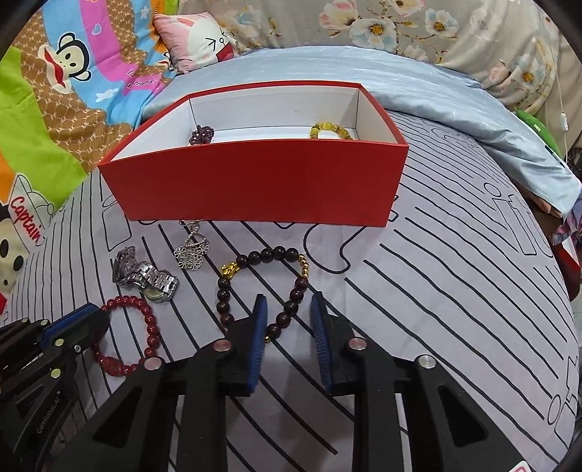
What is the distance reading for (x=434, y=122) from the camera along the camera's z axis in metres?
0.317

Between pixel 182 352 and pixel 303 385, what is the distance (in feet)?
0.228

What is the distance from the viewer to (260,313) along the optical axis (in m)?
0.104

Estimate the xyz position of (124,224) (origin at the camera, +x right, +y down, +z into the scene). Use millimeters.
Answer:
(-160, -13, 180)

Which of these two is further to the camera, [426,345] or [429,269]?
[429,269]

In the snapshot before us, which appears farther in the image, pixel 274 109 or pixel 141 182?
pixel 274 109

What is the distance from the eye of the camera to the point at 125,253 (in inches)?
5.07

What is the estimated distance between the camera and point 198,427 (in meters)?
0.040

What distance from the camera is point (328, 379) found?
0.062m

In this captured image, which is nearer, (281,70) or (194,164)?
(194,164)

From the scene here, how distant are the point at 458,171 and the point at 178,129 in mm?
342

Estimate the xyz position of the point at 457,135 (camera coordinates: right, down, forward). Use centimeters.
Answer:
(28.5, -17.6, 29.1)

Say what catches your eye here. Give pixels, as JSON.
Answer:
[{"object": "dark bracelet", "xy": [223, 295]}, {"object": "red bracelet", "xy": [149, 322]}, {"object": "yellow bead bracelet", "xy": [330, 127]}]

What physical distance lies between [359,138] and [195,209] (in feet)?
0.661

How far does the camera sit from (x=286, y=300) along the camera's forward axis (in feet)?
0.425

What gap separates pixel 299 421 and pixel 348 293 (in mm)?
77

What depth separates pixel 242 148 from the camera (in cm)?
12.1

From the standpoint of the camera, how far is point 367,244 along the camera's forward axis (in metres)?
0.151
